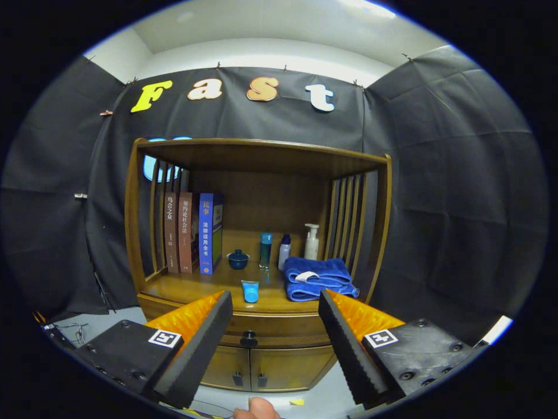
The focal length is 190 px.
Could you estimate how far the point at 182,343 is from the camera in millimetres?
58

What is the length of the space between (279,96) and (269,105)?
10.9cm

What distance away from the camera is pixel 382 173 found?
1.252ft

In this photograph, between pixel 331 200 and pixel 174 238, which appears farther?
pixel 331 200

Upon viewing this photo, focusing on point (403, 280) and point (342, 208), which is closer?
point (342, 208)

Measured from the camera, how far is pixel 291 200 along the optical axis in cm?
69.3

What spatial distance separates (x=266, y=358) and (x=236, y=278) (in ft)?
0.93

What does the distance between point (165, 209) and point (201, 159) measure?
0.19 m

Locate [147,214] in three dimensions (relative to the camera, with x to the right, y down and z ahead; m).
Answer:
(-0.759, 0.024, 0.911)

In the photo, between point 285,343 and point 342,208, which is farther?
point 342,208

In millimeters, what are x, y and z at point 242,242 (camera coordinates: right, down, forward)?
(-136, 140, 681)

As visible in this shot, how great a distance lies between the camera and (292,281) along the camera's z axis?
42.0 centimetres

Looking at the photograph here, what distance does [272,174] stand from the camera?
68.4 cm

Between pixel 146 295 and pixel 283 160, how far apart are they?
19.70 inches

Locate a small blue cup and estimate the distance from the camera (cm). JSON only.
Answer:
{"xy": [250, 290], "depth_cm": 39.3}

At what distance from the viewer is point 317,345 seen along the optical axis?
1.124 feet

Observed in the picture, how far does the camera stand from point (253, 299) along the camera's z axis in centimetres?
38.0

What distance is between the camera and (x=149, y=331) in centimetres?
5.7
